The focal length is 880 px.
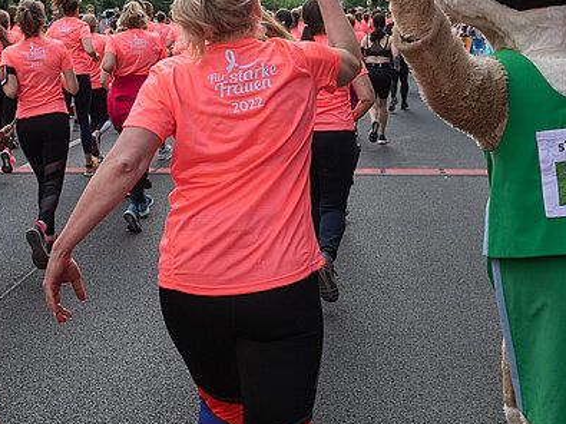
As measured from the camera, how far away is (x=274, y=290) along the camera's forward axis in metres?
2.49

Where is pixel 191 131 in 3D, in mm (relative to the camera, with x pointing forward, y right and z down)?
(2614, -277, -244)

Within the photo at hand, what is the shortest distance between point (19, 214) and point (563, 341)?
7170mm

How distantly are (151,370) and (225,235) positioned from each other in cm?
263

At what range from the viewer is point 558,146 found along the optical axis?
3.05 metres

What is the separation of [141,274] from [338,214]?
163 centimetres

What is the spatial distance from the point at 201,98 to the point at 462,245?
17.7 feet

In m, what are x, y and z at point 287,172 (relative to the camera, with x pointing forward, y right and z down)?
(2.63, 0.01, -0.12)

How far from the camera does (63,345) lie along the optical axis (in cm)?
530

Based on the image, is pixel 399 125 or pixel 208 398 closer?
pixel 208 398

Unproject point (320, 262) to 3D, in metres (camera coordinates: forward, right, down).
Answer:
(2.67, 0.11, 0.15)

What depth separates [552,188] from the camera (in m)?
3.03

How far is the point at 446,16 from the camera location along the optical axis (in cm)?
311

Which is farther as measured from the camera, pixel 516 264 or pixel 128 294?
pixel 128 294

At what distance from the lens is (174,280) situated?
257 cm

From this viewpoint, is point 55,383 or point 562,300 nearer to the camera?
point 562,300

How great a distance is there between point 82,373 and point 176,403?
68 centimetres

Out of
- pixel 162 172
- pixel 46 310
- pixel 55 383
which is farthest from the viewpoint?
pixel 162 172

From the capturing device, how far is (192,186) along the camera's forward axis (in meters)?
2.63

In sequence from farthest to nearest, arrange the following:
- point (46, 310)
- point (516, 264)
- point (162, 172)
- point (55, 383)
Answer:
1. point (162, 172)
2. point (46, 310)
3. point (55, 383)
4. point (516, 264)

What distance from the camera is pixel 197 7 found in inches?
104

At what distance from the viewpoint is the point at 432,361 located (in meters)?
5.02

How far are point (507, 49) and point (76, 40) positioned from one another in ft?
29.5
